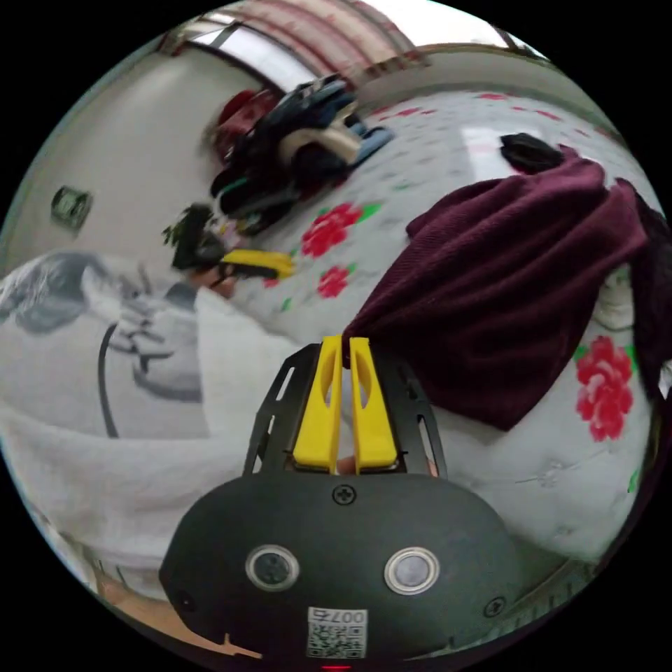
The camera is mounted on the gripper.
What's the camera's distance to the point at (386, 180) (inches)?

Around 17.5 inches

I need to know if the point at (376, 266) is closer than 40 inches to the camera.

Yes

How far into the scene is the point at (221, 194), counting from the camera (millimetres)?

Around 699 millimetres

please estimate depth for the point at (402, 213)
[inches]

Around 14.5 inches

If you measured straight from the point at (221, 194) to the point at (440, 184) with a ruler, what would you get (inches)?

Around 37.6 inches

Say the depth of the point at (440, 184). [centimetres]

Around 33.1 centimetres

